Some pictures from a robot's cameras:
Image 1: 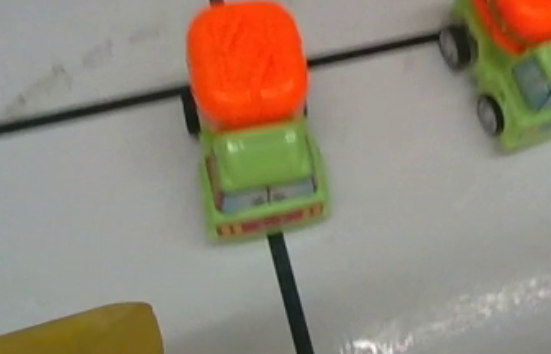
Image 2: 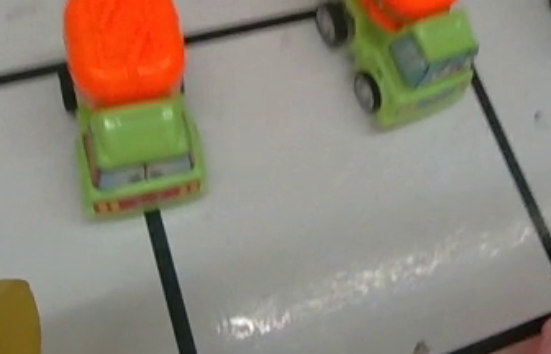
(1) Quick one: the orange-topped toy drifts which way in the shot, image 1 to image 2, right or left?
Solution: left
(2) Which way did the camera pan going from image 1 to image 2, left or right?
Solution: right
